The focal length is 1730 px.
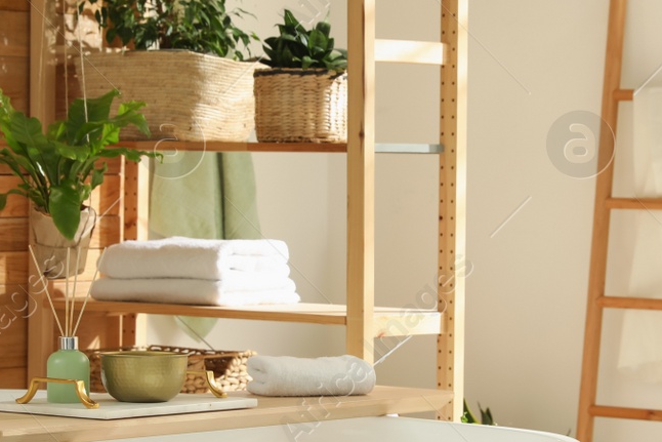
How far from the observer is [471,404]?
503 cm

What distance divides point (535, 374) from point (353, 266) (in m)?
1.36

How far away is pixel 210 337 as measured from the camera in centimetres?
475

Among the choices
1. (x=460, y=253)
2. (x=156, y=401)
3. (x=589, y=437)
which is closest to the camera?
(x=156, y=401)

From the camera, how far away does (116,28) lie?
163 inches

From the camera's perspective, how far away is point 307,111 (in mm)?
3958

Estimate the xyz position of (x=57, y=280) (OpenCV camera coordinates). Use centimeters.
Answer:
(-67, 15, 427)

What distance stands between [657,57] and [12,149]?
6.53ft

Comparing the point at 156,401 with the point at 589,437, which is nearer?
the point at 156,401

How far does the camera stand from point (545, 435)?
307 cm

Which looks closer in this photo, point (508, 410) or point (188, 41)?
point (188, 41)

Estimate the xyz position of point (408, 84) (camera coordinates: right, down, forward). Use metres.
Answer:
(0.23, -0.40, 5.19)

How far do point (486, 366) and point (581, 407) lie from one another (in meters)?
0.42

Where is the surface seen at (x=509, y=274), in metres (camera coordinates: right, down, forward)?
(0.52, 0.15, 4.99)

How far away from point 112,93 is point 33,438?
1.00 meters

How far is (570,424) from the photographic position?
16.1ft

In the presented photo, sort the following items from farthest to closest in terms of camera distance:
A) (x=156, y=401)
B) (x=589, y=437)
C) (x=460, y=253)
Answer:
(x=589, y=437)
(x=460, y=253)
(x=156, y=401)

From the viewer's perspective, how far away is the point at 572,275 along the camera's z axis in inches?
192

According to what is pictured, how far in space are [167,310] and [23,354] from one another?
1.65ft

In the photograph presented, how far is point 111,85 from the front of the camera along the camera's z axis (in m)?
4.09

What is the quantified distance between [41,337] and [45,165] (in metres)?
0.86

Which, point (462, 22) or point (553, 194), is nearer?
point (462, 22)

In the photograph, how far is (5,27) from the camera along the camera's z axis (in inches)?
167
